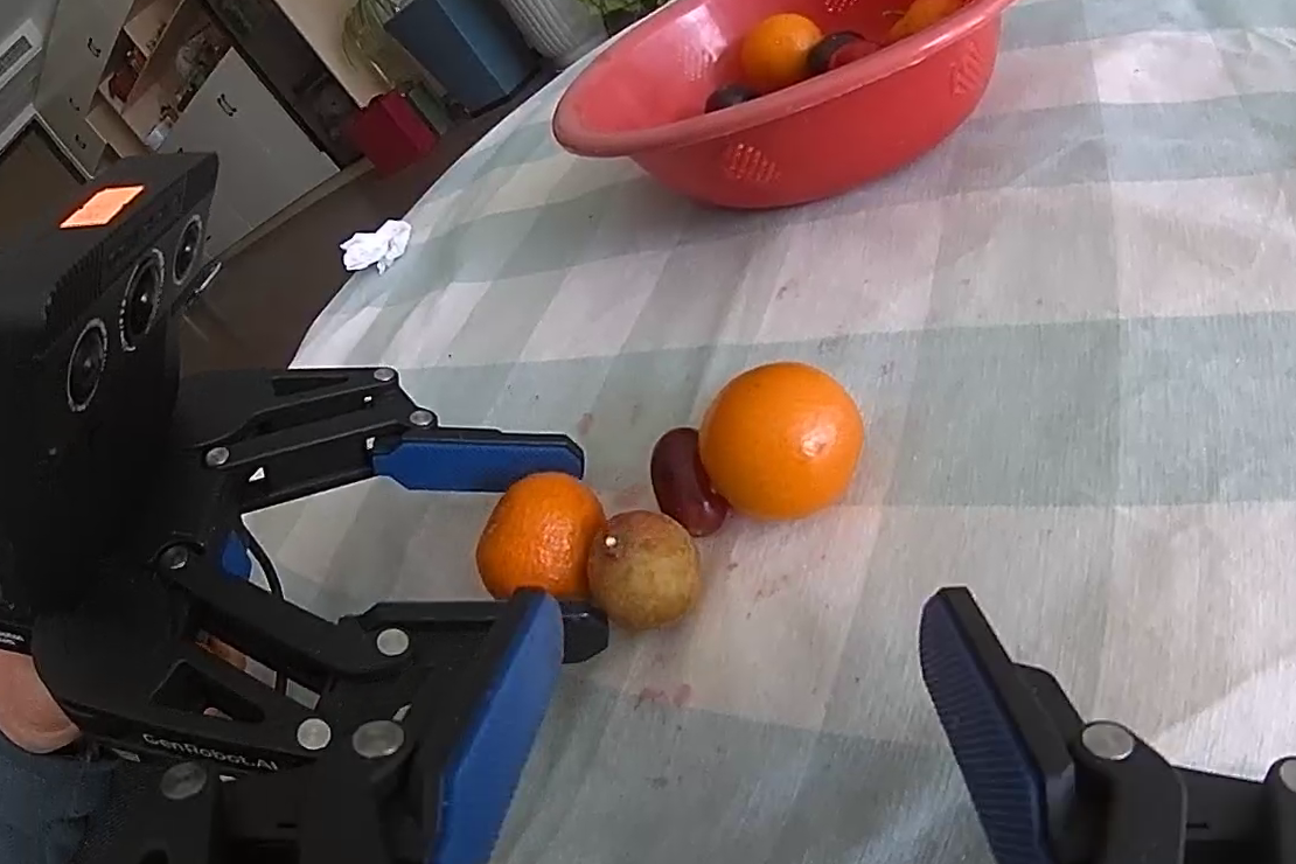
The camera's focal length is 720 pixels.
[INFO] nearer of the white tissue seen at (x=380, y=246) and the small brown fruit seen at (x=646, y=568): small brown fruit
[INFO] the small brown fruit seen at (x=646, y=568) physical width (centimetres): 2.5
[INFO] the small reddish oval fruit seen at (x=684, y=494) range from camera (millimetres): 173
